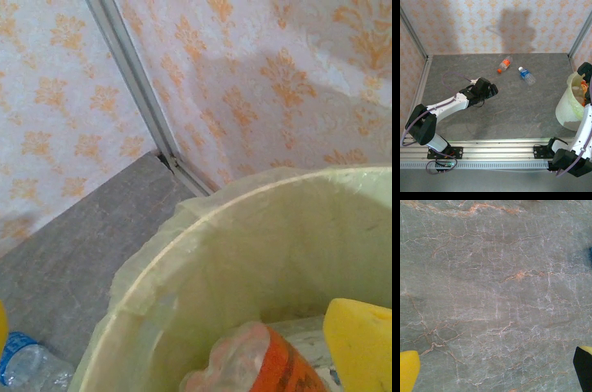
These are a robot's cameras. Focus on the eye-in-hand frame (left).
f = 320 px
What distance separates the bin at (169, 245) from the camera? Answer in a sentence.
Its depth is about 17.8 centimetres.
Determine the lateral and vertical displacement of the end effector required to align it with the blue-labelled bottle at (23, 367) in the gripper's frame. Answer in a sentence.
You'd go 19.7 centimetres left and 33.8 centimetres down.
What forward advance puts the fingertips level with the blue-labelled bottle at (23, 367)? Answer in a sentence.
I'd say 22.1 centimetres.
